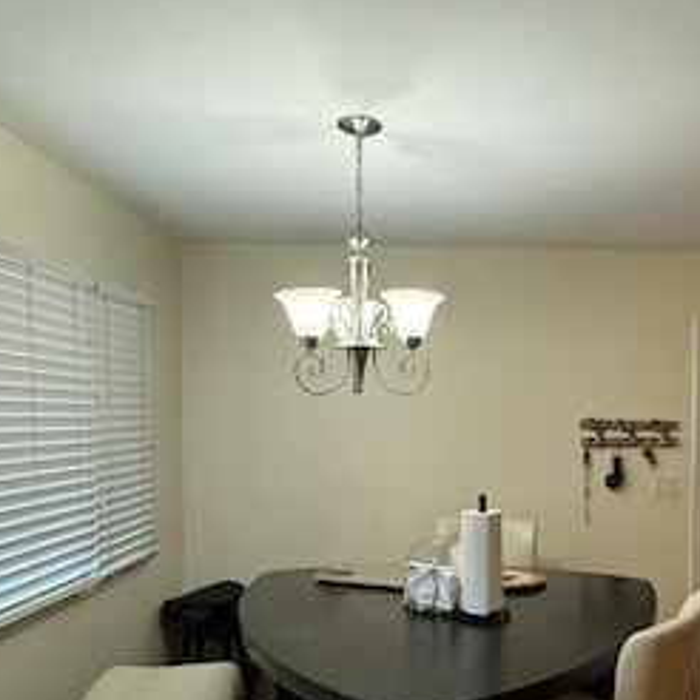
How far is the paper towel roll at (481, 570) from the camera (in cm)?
195.8
